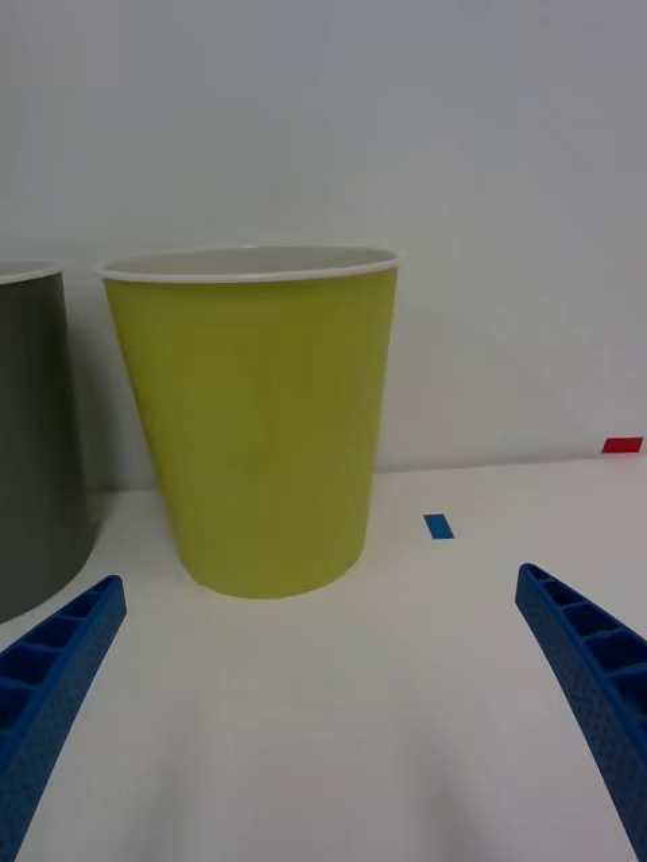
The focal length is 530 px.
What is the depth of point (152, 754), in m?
0.274
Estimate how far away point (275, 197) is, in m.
0.427
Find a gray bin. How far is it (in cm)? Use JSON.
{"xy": [34, 431], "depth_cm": 33.9}
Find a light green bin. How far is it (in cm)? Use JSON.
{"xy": [256, 418], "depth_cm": 31.6}
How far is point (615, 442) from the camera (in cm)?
57.7
